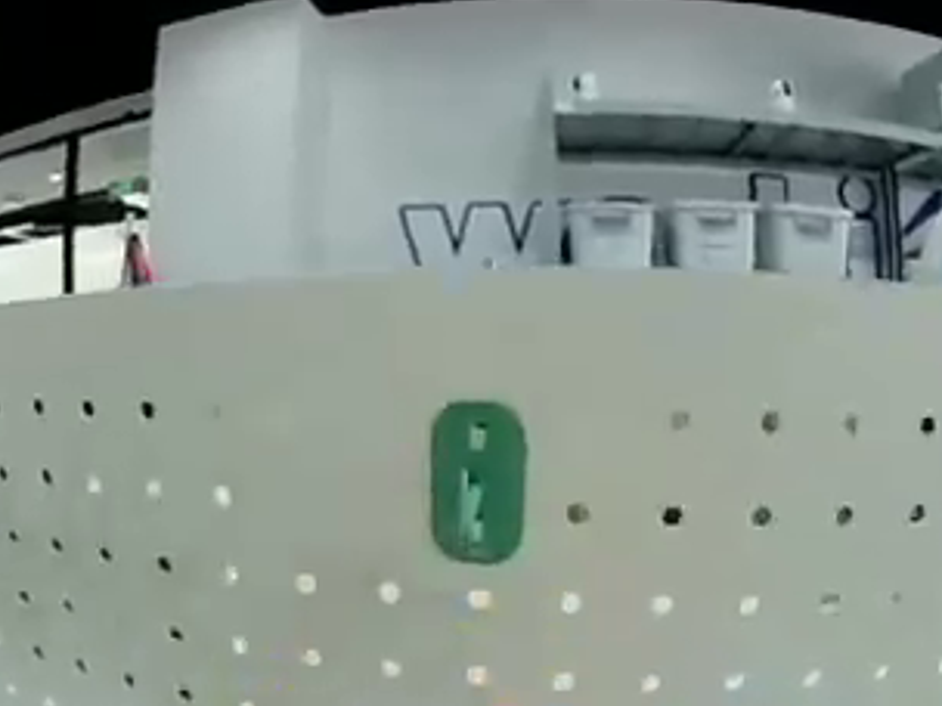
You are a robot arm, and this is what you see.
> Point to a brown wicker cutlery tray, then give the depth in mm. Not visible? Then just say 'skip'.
skip
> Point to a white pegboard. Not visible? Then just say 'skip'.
(23, 549)
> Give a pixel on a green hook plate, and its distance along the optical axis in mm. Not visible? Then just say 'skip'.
(478, 481), 174 mm
